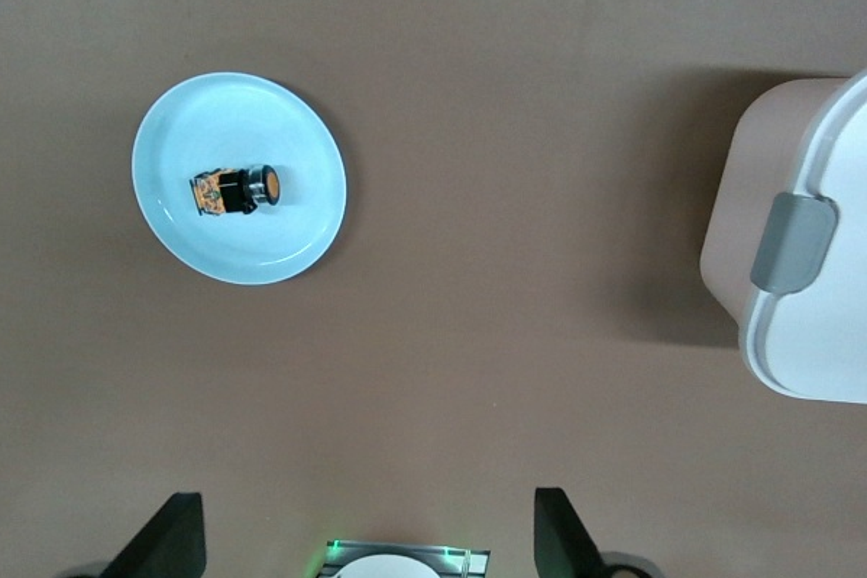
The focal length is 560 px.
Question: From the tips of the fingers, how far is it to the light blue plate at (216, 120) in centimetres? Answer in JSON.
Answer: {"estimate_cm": 40.7}

